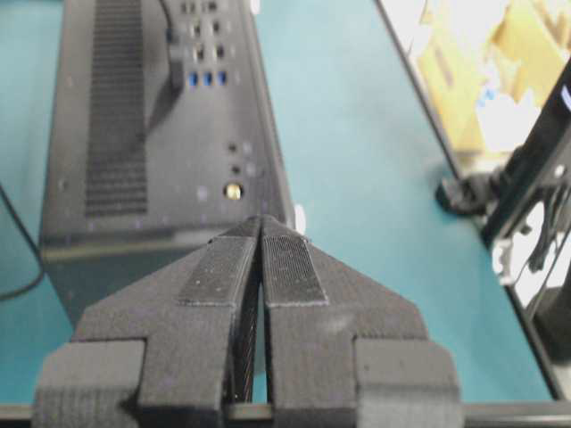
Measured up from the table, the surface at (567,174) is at 107 mm.
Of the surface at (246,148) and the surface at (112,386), the surface at (112,386) is higher.
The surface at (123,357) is 344 mm above the table.
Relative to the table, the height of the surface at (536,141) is 124 mm.
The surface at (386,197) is 0 mm above the table.
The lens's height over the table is 407 mm.
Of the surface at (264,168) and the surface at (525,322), the surface at (525,322) is lower.
